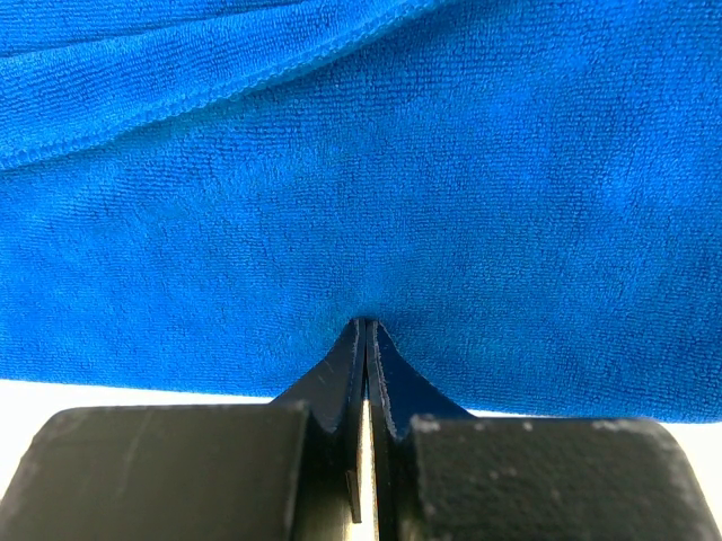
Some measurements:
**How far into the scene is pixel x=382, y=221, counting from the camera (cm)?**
12.8

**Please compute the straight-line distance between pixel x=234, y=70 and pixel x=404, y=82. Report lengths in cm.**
4.3

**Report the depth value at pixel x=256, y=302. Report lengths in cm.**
14.8

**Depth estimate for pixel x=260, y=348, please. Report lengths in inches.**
6.2

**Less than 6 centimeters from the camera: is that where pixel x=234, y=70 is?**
Nope

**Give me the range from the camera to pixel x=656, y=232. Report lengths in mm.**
117

